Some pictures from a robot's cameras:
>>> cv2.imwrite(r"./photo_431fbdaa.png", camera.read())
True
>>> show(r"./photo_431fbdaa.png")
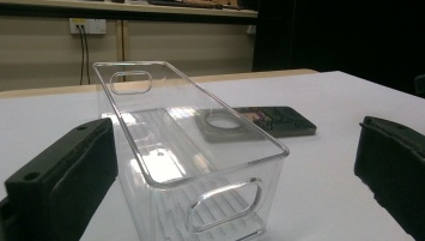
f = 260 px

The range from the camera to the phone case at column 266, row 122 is 37cm.
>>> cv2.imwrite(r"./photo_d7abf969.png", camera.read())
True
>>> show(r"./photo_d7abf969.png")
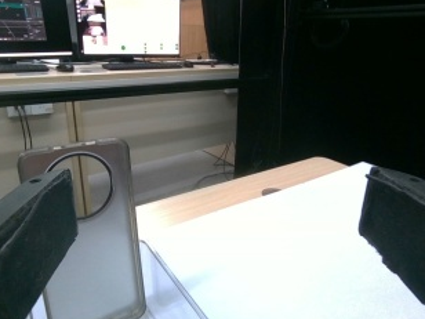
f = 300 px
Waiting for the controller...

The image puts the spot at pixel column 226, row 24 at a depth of 212cm.
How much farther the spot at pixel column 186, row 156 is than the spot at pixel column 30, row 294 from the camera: 234cm.
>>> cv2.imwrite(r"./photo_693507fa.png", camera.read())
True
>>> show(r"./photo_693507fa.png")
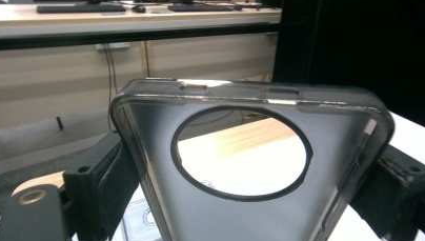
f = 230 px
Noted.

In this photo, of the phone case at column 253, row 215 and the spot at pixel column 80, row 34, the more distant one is the spot at pixel column 80, row 34.
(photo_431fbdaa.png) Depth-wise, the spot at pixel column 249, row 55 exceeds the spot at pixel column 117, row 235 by 188cm.
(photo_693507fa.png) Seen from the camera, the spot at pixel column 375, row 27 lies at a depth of 116cm.
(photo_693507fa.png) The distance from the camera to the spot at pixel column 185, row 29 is 101cm.
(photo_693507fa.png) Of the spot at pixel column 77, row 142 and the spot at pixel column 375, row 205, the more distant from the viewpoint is the spot at pixel column 77, row 142.
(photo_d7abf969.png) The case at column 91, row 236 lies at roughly 23cm from the camera.
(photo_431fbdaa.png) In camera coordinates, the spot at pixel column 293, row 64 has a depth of 167cm.
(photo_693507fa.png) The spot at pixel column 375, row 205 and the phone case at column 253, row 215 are 4cm apart.
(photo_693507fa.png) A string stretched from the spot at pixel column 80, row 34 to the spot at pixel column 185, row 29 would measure 41cm.
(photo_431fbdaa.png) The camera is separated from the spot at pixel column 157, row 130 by 33cm.
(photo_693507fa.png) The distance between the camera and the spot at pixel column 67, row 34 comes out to 79cm.
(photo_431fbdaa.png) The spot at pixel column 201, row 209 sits 22cm from the camera.
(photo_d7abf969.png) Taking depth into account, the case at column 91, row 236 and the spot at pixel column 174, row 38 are 186cm apart.
